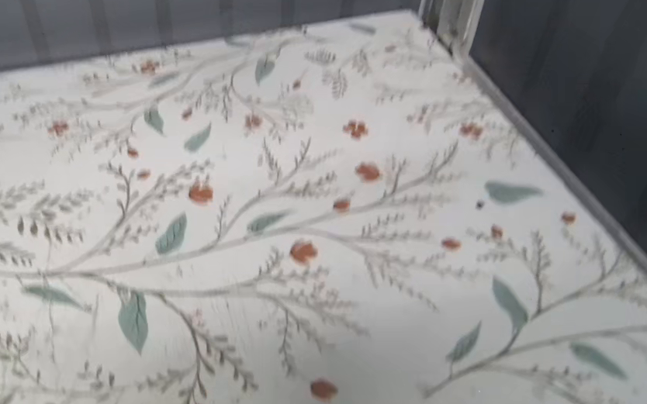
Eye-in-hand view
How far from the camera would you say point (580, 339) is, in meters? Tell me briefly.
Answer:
Roughly 0.282 meters.
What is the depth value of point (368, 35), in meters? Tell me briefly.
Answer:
Somewhere near 0.455 meters.
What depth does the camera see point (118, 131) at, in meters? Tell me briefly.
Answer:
Roughly 0.352 meters.
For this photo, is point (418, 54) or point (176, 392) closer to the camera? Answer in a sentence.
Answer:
Point (176, 392) is nearer the lens.
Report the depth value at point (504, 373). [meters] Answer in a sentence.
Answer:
That's 0.266 meters.
